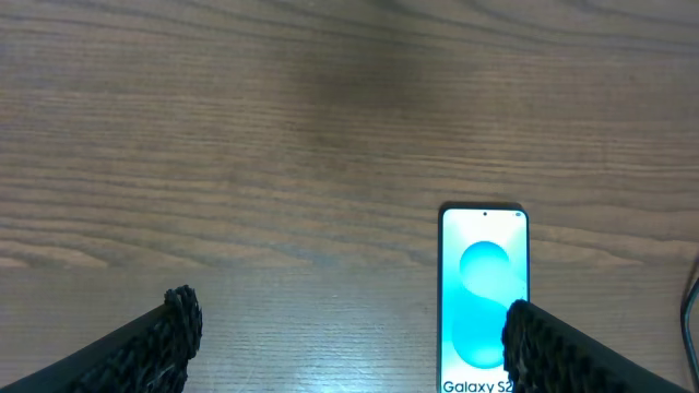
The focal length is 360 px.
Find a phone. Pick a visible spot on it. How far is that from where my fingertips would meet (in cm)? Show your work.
Where the fingertips would meet: at (348, 322), depth ≈ 9.5 cm
Phone: at (484, 228), depth ≈ 29.1 cm
Forward = object depth − fingertip depth = 29.1 − 9.5 = 19.6 cm
Right of the fingertips ≈ 10.9 cm
Down from the fingertips ≈ -0.8 cm
Distance = √(forward² + right² + down²) = √(19.6² + 10.9² + (-0.8)²) = 22.4 cm
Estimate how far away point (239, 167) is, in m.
0.291
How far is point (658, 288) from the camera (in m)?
0.306
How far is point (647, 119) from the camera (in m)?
0.320
